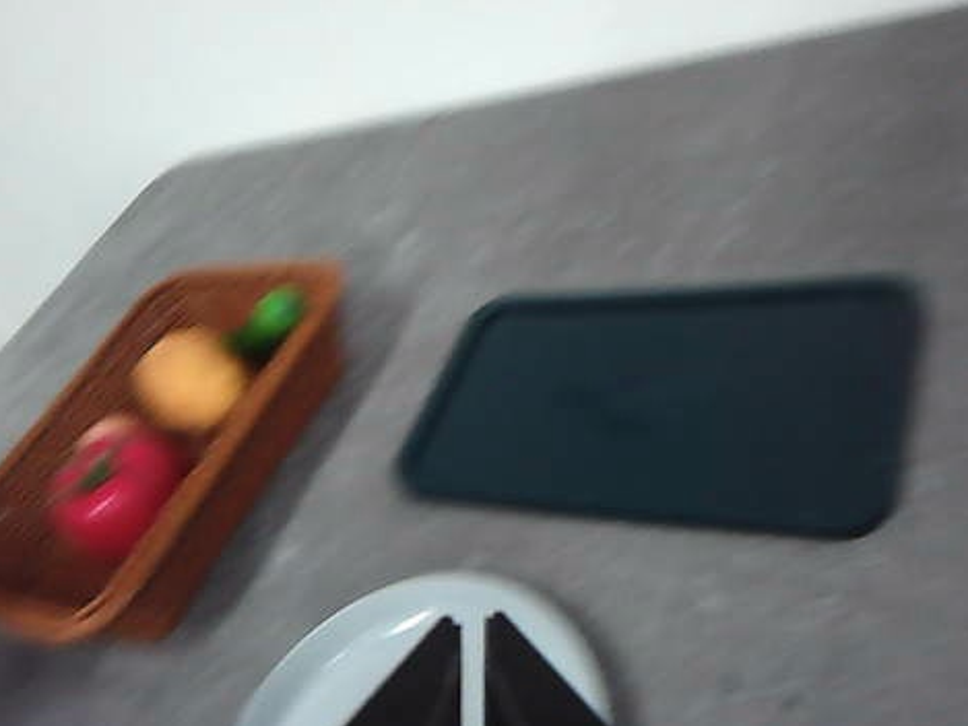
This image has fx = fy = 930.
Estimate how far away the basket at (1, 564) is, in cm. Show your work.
Physical size ≈ 28.4 cm
Opposite edges: (16, 632), (315, 262)
Apparent size = √((315 − 16)² + (632 − 262)²) = 476 px
Distance from the camera = focal length × physical size / apparent size = 930 × 28.4 / 476 = 55.5 cm
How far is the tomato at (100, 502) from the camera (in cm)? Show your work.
Physical size ≈ 8.1 cm
Opposite edges: (70, 543), (155, 431)
Apparent size = √((155 − 70)² + (543 − 431)²) = 141 px
Distance from the camera = focal length × physical size / apparent size = 930 × 8.1 / 141 = 53.4 cm
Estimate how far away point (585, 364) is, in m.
0.538
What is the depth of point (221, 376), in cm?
59.5
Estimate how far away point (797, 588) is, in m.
0.395
